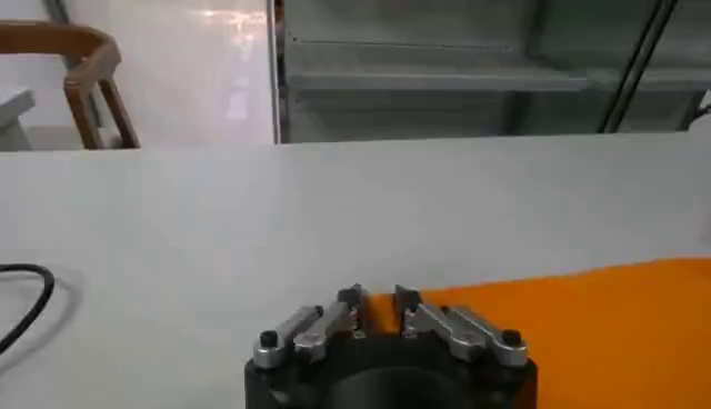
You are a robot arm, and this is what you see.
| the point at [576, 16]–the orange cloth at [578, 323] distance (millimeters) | 1258 |
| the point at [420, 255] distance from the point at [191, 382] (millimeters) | 165 |
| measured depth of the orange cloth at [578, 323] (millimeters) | 222 |
